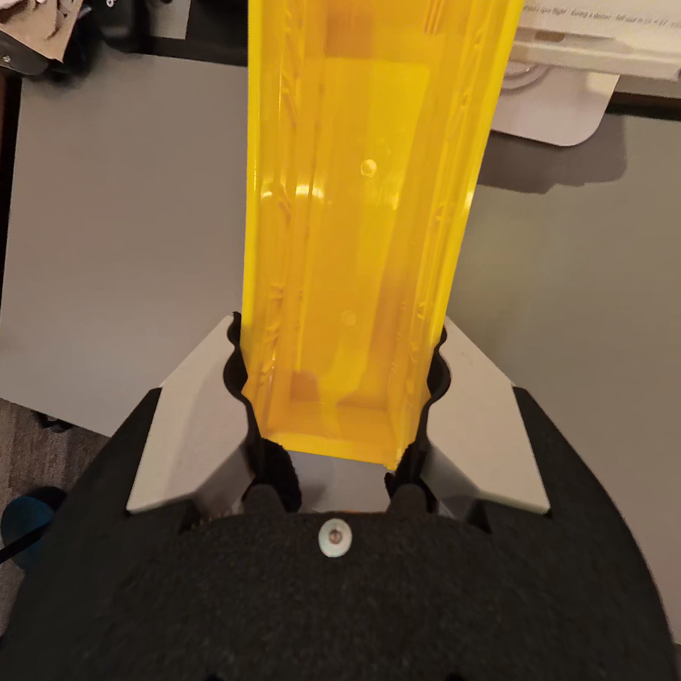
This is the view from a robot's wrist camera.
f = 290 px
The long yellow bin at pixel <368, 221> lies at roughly 20.6 centimetres from the camera.
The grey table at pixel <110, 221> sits 43.6 centimetres from the camera.
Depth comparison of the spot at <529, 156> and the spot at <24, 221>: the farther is the spot at <24, 221>.
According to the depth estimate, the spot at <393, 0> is 16.8 centimetres from the camera.
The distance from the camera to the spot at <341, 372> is 22.1 centimetres.
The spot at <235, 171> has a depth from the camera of 39.8 centimetres.
